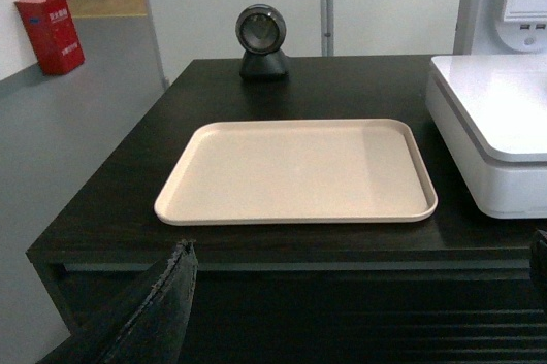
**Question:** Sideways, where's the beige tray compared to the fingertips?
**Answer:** Left by 1.1 cm

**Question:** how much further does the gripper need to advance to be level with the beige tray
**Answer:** 35.6 cm

